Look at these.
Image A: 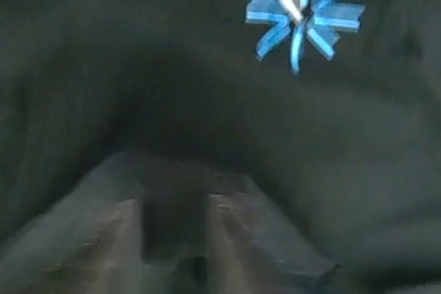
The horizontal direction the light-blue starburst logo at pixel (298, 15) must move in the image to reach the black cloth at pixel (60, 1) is left.
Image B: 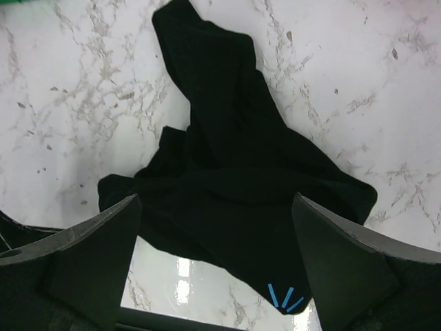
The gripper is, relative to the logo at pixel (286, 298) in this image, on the left.
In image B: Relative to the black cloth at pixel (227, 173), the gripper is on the left.
